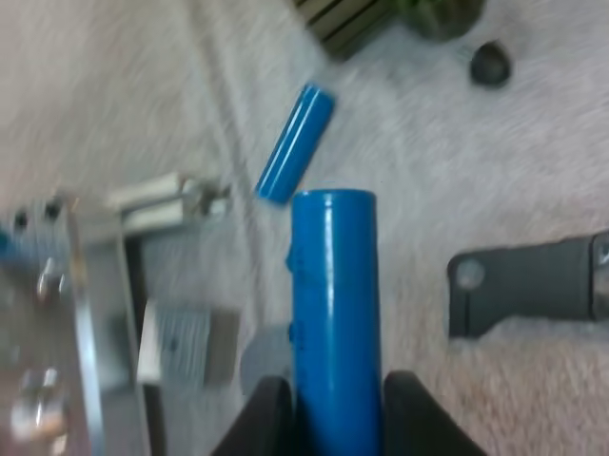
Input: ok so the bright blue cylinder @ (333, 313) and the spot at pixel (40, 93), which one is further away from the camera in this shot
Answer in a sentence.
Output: Comparing the spot at pixel (40, 93) and the bright blue cylinder @ (333, 313), the more distant object is the spot at pixel (40, 93).
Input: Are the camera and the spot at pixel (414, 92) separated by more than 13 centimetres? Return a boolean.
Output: True
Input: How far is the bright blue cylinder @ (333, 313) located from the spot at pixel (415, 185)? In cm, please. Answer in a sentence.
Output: The straight-line distance between the bright blue cylinder @ (333, 313) and the spot at pixel (415, 185) is 19.4 centimetres.
